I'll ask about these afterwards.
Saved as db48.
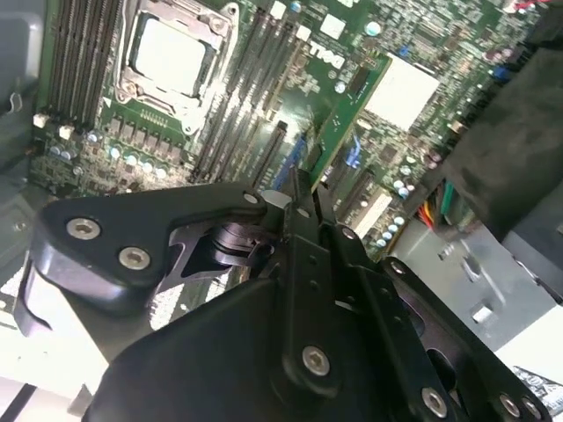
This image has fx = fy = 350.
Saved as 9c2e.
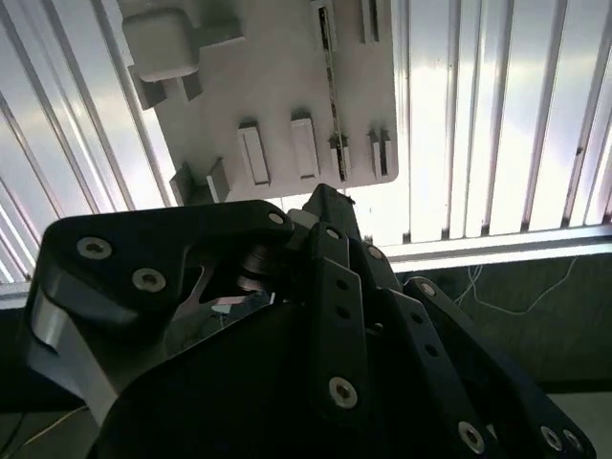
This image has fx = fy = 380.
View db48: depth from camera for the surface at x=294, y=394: 6.1 cm.
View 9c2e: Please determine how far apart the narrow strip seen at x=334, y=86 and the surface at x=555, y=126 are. 20.1 cm.
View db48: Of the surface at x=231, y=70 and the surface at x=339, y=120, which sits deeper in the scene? The surface at x=231, y=70.
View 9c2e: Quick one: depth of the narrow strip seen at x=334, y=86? 31.2 cm.
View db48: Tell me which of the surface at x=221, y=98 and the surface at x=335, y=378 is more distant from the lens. The surface at x=221, y=98.
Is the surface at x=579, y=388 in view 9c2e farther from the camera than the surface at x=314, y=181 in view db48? Yes.
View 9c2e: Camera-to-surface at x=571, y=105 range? 32.4 cm.
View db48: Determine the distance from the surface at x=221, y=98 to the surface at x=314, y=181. 14.4 cm.
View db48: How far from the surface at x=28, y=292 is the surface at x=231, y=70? 21.7 cm.
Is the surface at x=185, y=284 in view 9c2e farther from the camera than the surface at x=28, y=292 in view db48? Yes.
